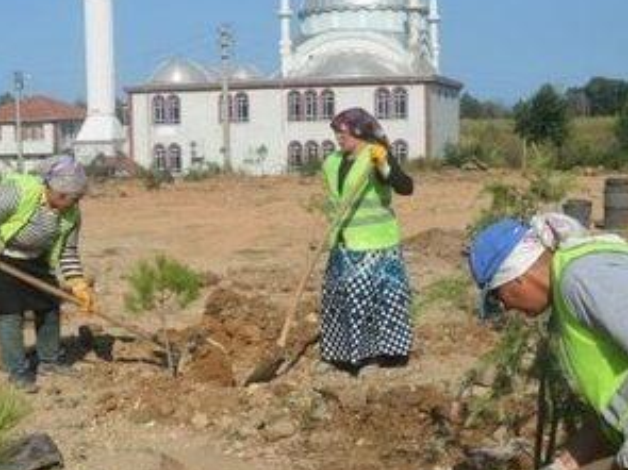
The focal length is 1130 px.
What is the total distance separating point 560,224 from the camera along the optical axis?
2.98m

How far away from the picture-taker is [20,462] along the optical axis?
5.11m

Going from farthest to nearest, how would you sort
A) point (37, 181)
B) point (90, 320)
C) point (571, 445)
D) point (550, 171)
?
point (90, 320), point (37, 181), point (550, 171), point (571, 445)

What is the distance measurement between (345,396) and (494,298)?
305 centimetres

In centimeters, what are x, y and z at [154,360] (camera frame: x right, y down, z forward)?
(-105, 83, 737)

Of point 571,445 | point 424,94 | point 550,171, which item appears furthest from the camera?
point 424,94

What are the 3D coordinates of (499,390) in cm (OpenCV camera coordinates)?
(68, 57, 421)

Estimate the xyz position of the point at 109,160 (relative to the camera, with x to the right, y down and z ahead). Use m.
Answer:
(-7.39, -2.70, 40.51)

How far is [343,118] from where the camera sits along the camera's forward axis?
6324 mm

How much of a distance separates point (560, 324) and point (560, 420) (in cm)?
112

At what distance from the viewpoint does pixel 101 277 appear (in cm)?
1203

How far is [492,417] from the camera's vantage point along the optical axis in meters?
5.45

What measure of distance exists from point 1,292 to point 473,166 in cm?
3068

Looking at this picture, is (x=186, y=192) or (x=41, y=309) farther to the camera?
(x=186, y=192)

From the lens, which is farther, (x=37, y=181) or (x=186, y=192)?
(x=186, y=192)

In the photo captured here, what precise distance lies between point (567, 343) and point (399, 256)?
3.51m

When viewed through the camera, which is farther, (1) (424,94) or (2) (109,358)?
(1) (424,94)

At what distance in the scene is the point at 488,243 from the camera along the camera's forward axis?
304 cm

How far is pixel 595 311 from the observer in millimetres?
2829

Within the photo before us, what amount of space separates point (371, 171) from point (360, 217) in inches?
12.0

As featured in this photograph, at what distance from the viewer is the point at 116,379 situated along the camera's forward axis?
6.81 metres

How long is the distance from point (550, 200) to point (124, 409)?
2.66m

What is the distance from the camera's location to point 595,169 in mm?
35274
